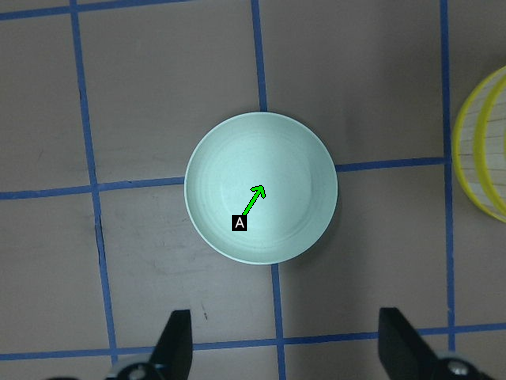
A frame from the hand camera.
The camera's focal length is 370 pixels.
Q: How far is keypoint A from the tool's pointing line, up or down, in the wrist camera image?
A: up: 1.1 inches
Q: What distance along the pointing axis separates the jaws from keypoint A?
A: about 13.4 inches
